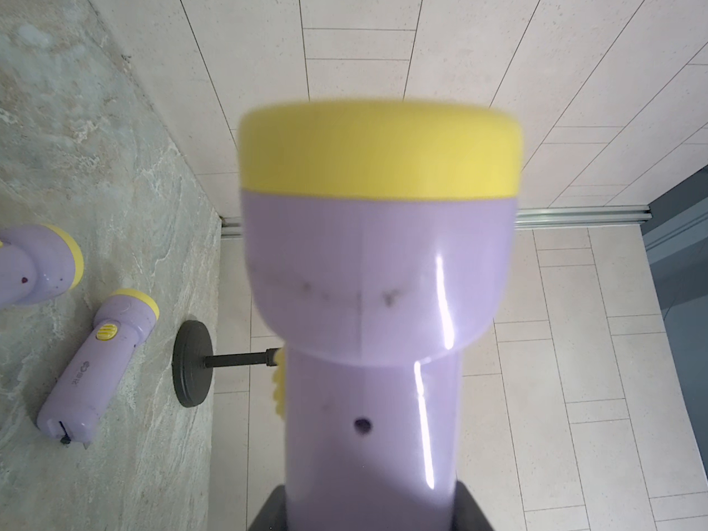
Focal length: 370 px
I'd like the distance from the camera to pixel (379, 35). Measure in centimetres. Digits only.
44.2

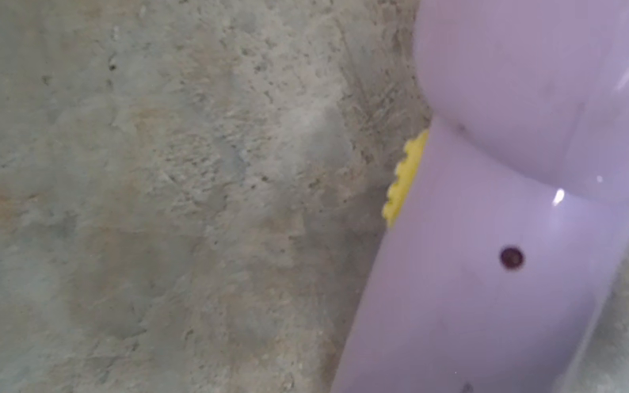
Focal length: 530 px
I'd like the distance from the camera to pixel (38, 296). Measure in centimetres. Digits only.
13.9

